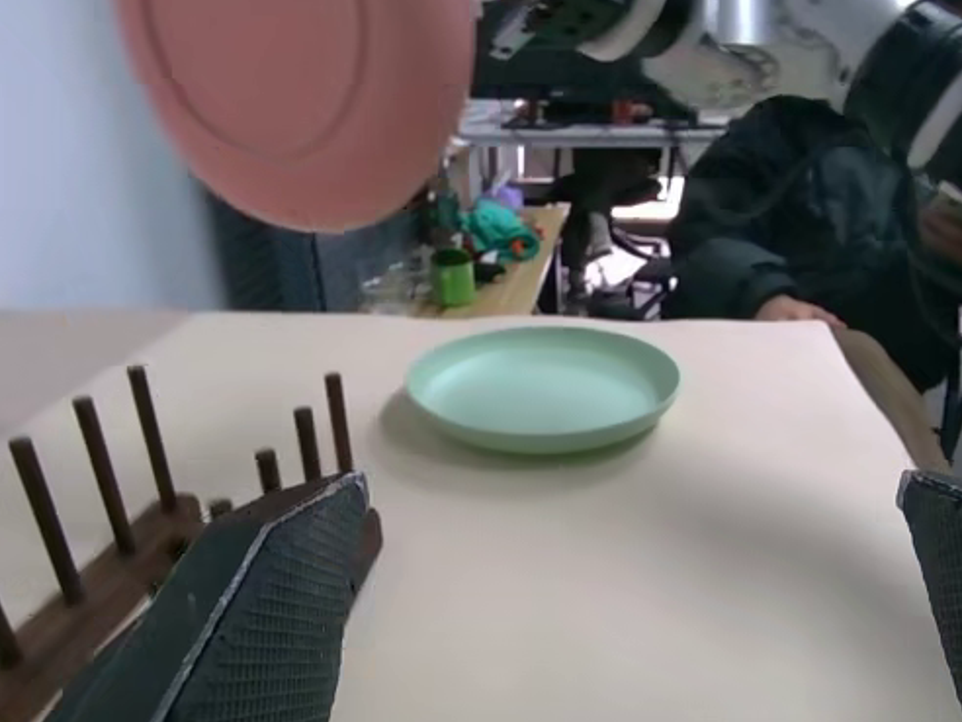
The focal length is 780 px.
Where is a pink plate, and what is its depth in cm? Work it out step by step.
Location: (321, 116)
Edges: (149, 94), (466, 94)
Size in pixels = 466 - 149 = 317 px
Physical size ≈ 13.0 cm
Depth = focal length × physical size / size in pixels = 780 × 13.0 / 317 = 32.0 cm
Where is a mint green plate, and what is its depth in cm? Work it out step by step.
Location: (521, 390)
Edges: (407, 390), (677, 390)
Size in pixels = 677 - 407 = 270 px
Physical size ≈ 18.8 cm
Depth = focal length × physical size / size in pixels = 780 × 18.8 / 270 = 54.3 cm
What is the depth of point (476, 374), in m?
0.60
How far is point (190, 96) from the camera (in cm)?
30.8
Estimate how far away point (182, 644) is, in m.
0.06
